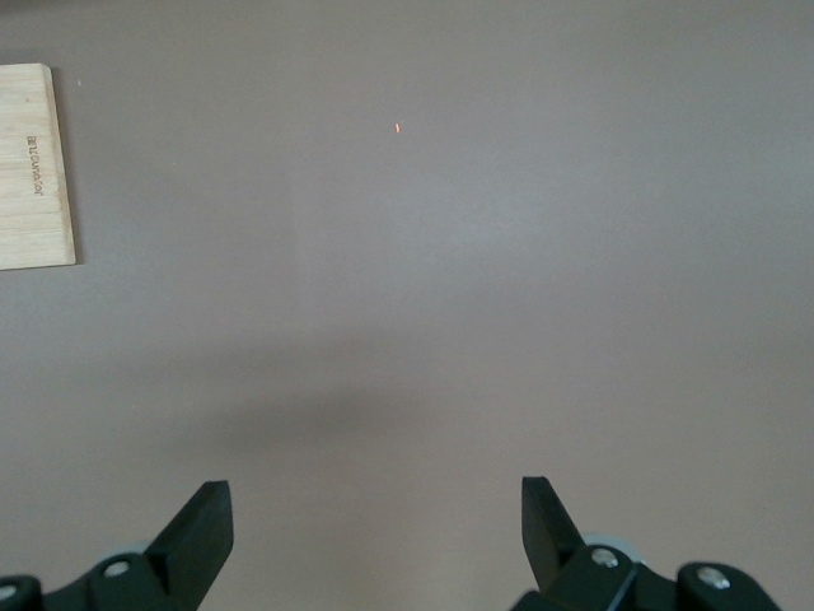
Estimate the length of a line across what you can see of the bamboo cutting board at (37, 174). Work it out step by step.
True size ≈ 24.4 cm
Edge pixels: (37, 64), (37, 266)
Size in pixels = 266 - 64 = 202 px
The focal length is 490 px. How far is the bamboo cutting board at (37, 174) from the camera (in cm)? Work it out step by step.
Depth = focal length * true size / size in pixels = 490 * 24.4 / 202 = 59.2 cm
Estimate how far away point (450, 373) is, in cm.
63.6
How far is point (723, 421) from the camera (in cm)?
64.4
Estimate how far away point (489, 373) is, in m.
0.637
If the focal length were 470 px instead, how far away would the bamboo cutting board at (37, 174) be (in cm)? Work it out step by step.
Depth = focal length * true size / size in pixels = 470 * 24.4 / 202 = 56.8 cm
